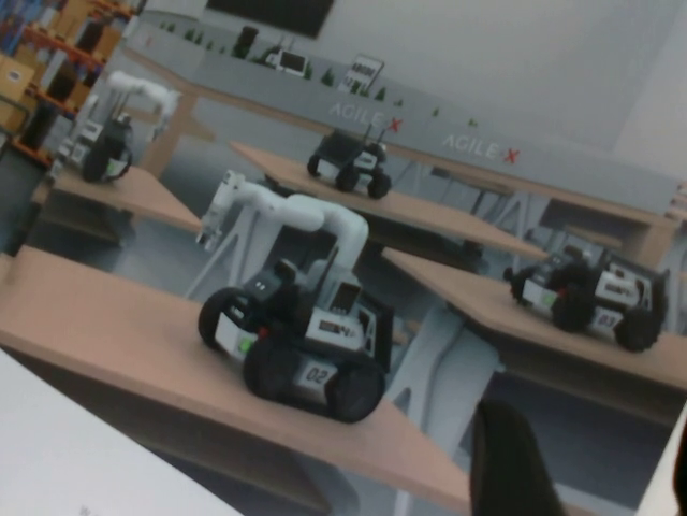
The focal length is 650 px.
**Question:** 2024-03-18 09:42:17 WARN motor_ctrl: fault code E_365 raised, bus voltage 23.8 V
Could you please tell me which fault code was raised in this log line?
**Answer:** The fault code raised was E_365.

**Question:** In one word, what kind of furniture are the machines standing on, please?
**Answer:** Tables

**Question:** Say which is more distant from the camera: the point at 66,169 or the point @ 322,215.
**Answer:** point at 66,169

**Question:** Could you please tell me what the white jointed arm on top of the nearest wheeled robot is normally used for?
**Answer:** It is normally used for reaching, gripping and moving objects.

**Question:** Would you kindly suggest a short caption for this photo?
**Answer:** Wheeled robots displayed on wooden tables

